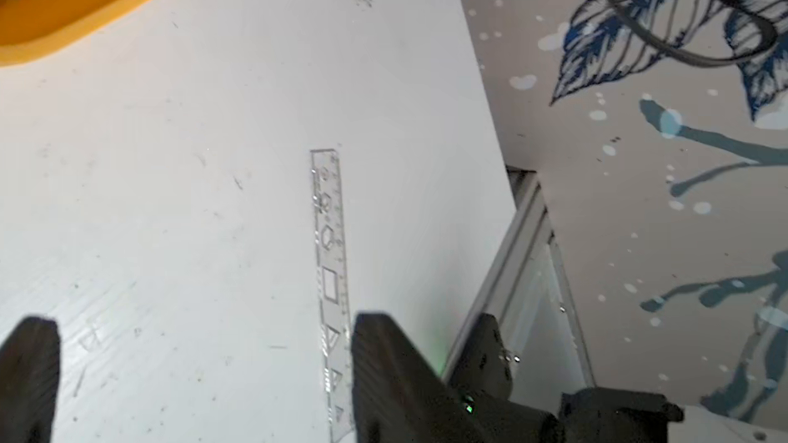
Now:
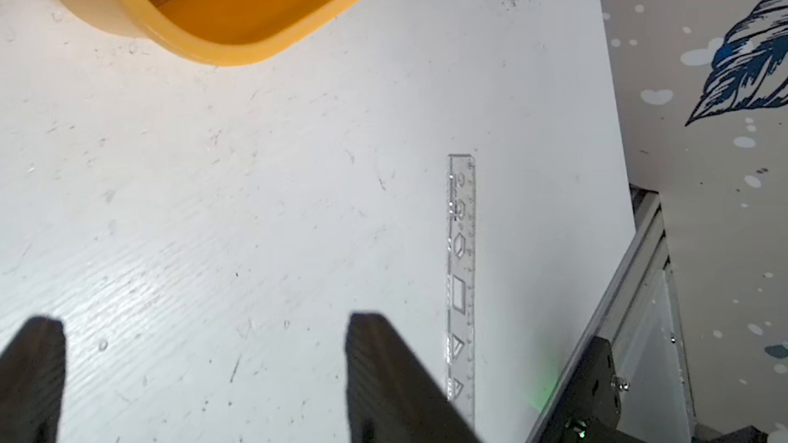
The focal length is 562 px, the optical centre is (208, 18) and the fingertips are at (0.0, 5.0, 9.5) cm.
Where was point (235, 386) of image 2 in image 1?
[80, 400]
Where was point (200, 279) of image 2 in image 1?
[33, 295]
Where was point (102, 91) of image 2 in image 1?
out of view
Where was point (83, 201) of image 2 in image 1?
out of view
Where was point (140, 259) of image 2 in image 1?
out of view
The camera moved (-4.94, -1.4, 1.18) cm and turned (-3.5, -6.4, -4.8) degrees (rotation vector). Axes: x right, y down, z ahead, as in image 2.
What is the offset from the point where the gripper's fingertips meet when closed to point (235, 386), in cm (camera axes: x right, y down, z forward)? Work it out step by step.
Match in image 1: (80, 400)
Lens distortion: small
Corrected for the turn = (80, 400) rotated by (3.5, 6.4, 4.8) degrees = (120, 336)
Disparity in x = 120 - 235 = -115 px
Pixels from centre = 120 - 208 = -88 px
Depth = (focal length × move right - pixels from centre × move ahead) / disparity = (562 × (-4.94) - (-88) × 1.18) / (-115) = (-2776.28 - (-103.84)) / (-115) = -2672.44 / (-115) = 23.2 cm
Right of the camera ≈ 1.1 cm
Down from the camera ≈ 14.2 cm
Offset = (right, down, depth) - fingertips = (1.1, 14.2, 23.2) - (0.0, 5.0, 9.5) = (1.1, 9.2, 13.7) cm
If I closed now, would that point be between the fingertips? no
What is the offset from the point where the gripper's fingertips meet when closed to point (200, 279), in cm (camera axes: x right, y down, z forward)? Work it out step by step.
Match in image 1: (33, 295)
Lens distortion: small
Corrected for the turn = (33, 295) rotated by (3.5, 6.4, 4.8) degrees = (84, 234)
Disparity in x = 84 - 200 = -116 px
Pixels from centre = 84 - 208 = -124 px
Depth = (focal length × move right - pixels from centre × move ahead) / disparity = (562 × (-4.94) - (-124) × 1.18) / (-116) = (-2776.28 - (-146.32)) / (-116) = -2629.96 / (-116) = 22.7 cm
Right of the camera ≈ -0.3 cm
Down from the camera ≈ 9.9 cm
Offset = (right, down, depth) - fingertips = (-0.3, 9.9, 22.7) - (0.0, 5.0, 9.5) = (-0.3, 4.9, 13.2) cm
If I closed now, would that point be between the fingertips? no
